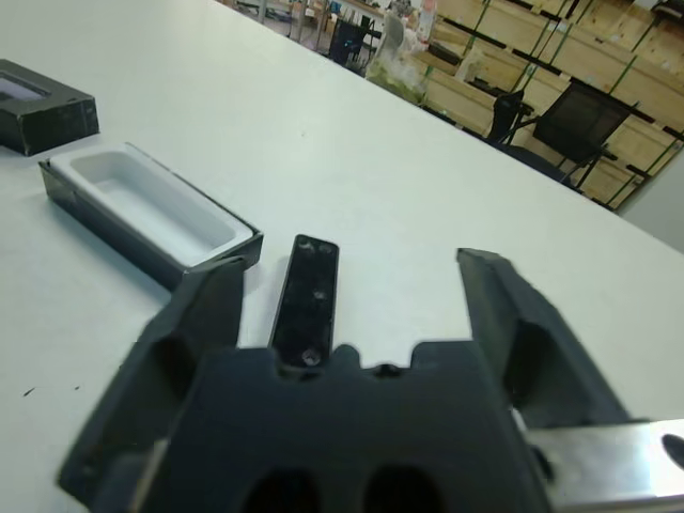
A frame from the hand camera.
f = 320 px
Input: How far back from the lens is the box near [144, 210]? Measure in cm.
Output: Looks like 17.7 cm.
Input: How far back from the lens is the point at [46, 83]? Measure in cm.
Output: Looks like 19.6 cm.
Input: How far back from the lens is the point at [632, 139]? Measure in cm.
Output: Looks like 213.2 cm.
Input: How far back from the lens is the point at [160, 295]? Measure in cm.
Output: Looks like 14.6 cm.
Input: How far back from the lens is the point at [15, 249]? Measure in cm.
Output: Looks like 13.7 cm.
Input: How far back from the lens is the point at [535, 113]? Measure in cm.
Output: Looks like 236.3 cm.
